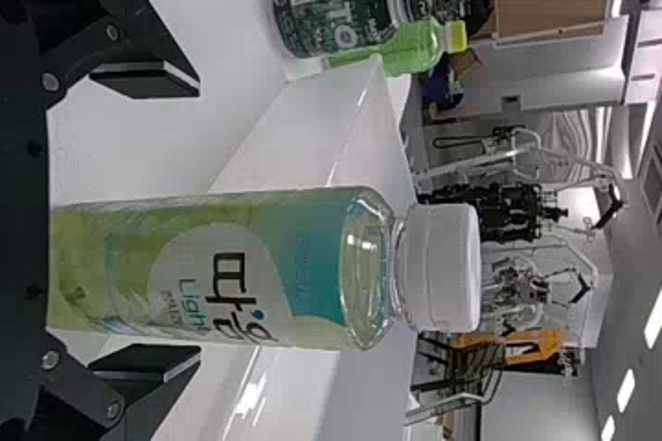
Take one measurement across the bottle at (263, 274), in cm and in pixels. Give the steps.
True size ≈ 4.9 cm
Opposite edges: (263, 193), (263, 344)
Apparent size = 344 - 193 = 151 px
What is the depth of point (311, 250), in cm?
11.5
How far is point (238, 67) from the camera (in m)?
0.297
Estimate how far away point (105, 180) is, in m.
0.195
